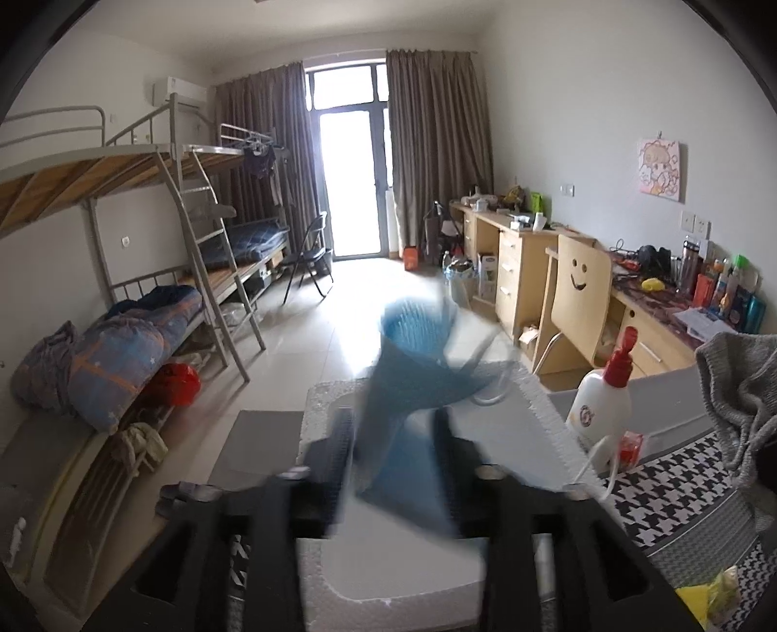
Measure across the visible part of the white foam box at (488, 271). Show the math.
Real size ≈ 37.1 cm
Endpoints: (488, 254), (488, 301)
Apparent size = 301 - 254 = 47 px
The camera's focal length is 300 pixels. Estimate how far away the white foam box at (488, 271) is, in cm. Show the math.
Distance from the camera = focal length × real size / apparent size = 300 × 37.1 / 47 = 236.8 cm
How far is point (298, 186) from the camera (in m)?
2.905
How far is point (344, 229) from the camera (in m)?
3.393
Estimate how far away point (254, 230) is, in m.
2.842
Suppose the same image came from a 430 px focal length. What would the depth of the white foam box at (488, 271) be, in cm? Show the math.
Distance from the camera = focal length × real size / apparent size = 430 × 37.1 / 47 = 339.4 cm
